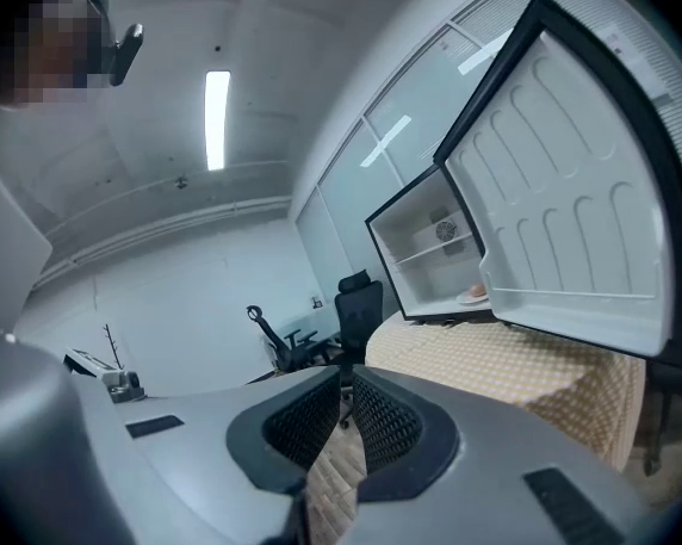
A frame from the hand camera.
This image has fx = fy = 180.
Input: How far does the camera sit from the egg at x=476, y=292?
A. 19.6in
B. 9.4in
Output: A
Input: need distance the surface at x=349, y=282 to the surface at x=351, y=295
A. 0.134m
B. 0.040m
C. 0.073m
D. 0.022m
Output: A
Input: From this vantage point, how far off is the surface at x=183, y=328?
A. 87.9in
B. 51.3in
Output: A
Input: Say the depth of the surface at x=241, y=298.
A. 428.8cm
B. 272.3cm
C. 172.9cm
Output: B
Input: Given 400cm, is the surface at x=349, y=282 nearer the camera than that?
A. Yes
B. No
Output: A
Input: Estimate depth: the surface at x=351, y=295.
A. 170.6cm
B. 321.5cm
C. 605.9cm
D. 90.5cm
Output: A
